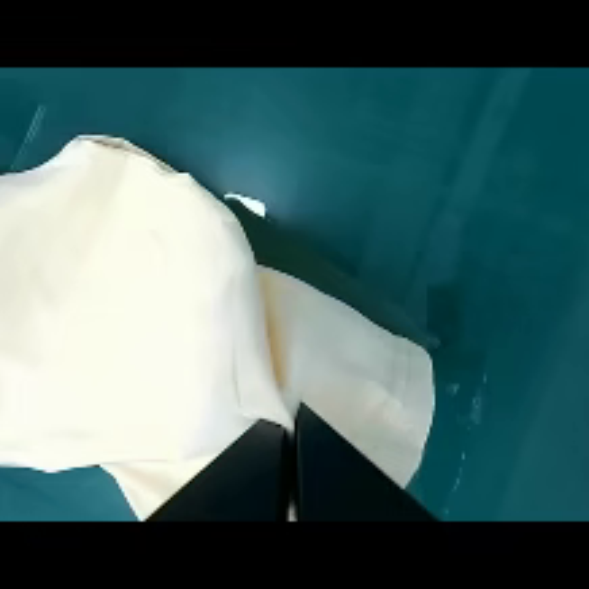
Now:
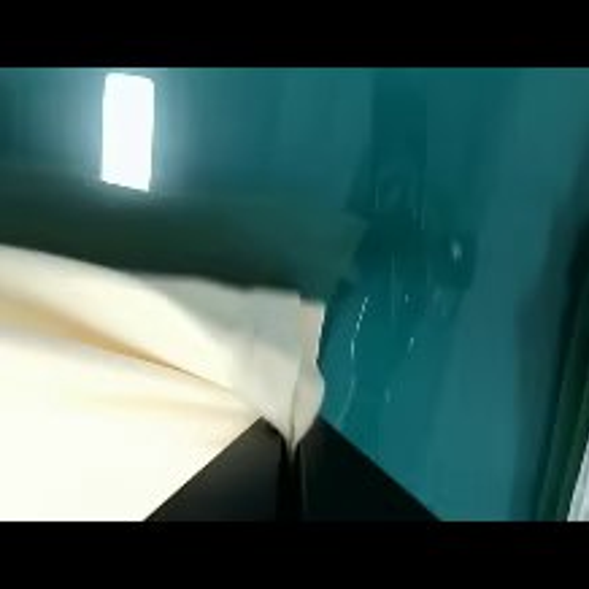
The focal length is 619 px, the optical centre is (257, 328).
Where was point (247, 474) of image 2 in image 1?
on the gripper
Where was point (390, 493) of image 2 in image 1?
on the gripper
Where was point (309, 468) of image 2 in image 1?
on the gripper
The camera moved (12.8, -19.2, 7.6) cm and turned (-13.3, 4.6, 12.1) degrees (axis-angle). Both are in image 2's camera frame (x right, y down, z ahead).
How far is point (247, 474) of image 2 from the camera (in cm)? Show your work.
Same point in image 1: it moves with the camera, so can't triangulate
Depth by eye ~ 12.2 cm
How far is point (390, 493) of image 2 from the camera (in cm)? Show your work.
Same point in image 1: it moves with the camera, so can't triangulate
Depth by eye ~ 11.3 cm
